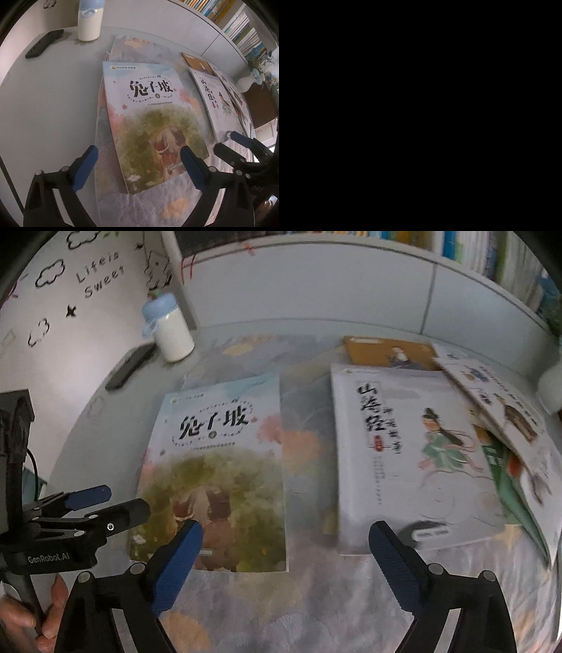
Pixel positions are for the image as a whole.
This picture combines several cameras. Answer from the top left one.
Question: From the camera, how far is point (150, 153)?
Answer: The camera is 14.2cm from point (150, 153).

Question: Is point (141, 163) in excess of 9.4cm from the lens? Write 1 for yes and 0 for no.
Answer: 1

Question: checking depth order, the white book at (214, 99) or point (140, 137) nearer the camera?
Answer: Going with point (140, 137).

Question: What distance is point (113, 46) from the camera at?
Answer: Maybe 22.4cm.

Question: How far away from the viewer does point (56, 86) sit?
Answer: Its depth is about 14.8cm.

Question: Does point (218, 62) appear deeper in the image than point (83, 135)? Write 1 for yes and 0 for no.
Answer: 1

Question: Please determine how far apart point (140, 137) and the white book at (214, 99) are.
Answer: About 23.7cm apart.

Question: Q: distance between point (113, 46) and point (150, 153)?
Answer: Roughly 25.3cm.

